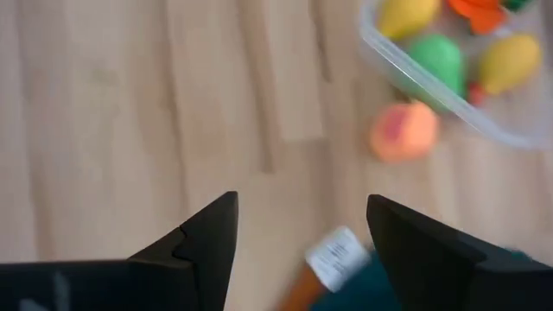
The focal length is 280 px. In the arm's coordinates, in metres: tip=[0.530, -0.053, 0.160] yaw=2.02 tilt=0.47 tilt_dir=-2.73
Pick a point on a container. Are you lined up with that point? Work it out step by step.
Container: at (511, 120)
Going straight down, the gripper lands at: (283, 195)
Gap right in the picture ≈ 0.226 m
Gap up in the picture ≈ 0.072 m
Picture right, in the arm's axes = (cos(yaw), sin(yaw)) = (cos(2.02), sin(2.02)) = (-0.434, 0.901)
Picture up, in the arm's axes = (-sin(yaw), cos(yaw)) = (-0.901, -0.434)
Move = gap right × picture right + gap up × picture up = 0.226 × (-0.434, 0.901) + 0.072 × (-0.901, -0.434) = (-0.163, 0.172) m
Target = tip + move = (0.530, -0.053) + (-0.163, 0.172) = (0.367, 0.119) m
Distance to move = √((-0.163)² + 0.172²) = 0.237 m
Lined up (within 0.02 m)? 0.237 ≥ 0.02, so no
